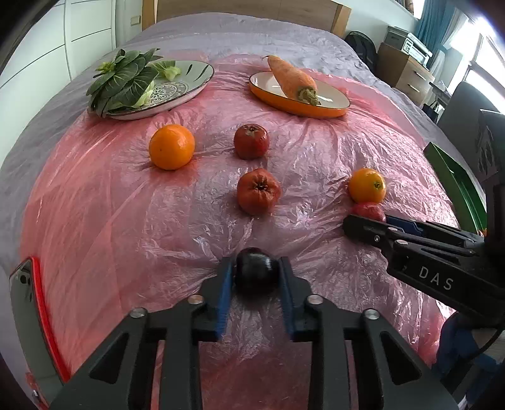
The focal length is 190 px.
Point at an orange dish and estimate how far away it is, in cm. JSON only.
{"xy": [264, 84], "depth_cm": 25.9}
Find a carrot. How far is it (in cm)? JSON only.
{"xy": [297, 84], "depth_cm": 21.9}
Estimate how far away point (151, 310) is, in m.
0.087
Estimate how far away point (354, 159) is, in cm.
18.0
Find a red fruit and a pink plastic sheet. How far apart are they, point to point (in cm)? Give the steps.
Red fruit: at (251, 141), depth ≈ 15.5 cm
Pink plastic sheet: at (121, 234), depth ≈ 10.7 cm
Gap across the image ≈ 11.3 cm
Depth gap = 15.5 − 10.7 = 4.8 cm
Distance = √(gap across the image² + depth gap²) = √(11.3² + 4.8²) = 12.3 cm
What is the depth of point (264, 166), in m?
0.165
